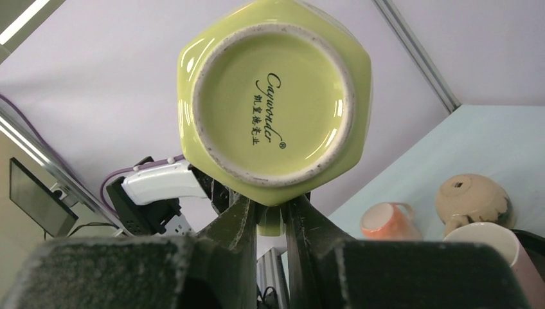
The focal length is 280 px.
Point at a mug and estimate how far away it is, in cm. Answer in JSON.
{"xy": [385, 223], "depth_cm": 49.6}
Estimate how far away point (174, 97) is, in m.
0.792
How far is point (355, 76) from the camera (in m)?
0.077
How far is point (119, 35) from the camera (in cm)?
74.3
